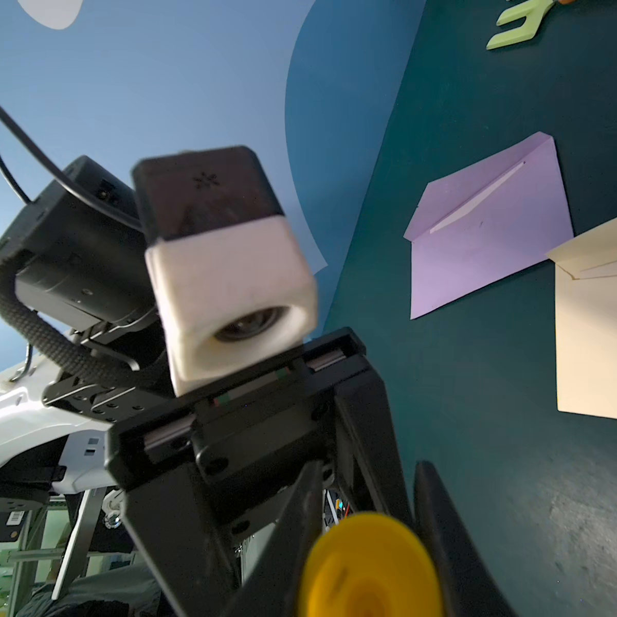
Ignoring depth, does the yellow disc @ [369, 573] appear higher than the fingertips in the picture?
No.
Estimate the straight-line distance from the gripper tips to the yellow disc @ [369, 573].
2.9cm.
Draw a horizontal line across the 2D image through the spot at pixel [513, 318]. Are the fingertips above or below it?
Below.
